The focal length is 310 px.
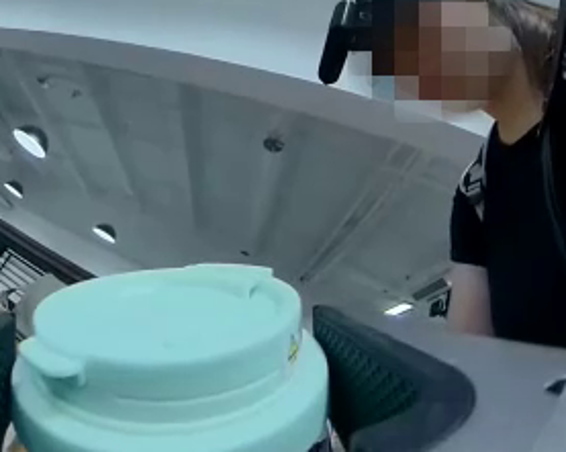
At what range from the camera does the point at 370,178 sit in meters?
3.950

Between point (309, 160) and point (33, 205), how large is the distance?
6688 mm

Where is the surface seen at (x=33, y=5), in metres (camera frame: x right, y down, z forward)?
(-1.895, -1.757, 1.507)

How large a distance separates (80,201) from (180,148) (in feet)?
12.227

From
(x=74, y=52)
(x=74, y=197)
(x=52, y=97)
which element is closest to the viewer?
(x=74, y=52)

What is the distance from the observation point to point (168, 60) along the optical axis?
141.2 centimetres

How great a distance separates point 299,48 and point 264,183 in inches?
131.79

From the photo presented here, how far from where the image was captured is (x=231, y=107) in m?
3.669

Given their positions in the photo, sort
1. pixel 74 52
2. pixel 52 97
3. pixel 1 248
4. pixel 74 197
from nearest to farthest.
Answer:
pixel 1 248
pixel 74 52
pixel 52 97
pixel 74 197

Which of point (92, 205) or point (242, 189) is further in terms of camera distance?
point (92, 205)

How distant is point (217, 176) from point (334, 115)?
378.3cm

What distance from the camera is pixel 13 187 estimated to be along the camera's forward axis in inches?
200.38

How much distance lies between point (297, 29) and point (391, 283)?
524.7 centimetres

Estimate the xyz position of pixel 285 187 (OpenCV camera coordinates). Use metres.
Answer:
(0.041, -0.580, 4.771)

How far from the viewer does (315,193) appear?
4678 mm

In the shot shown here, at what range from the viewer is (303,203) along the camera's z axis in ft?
16.320

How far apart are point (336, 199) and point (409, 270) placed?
1.945 m

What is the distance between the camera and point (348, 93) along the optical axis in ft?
4.579

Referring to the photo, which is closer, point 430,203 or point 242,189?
point 430,203

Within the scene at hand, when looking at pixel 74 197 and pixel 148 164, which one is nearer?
pixel 148 164

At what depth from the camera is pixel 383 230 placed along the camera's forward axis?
472.9 cm

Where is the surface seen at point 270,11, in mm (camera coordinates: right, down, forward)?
(-1, -1355, 1718)

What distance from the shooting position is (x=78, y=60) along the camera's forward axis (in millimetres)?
1497
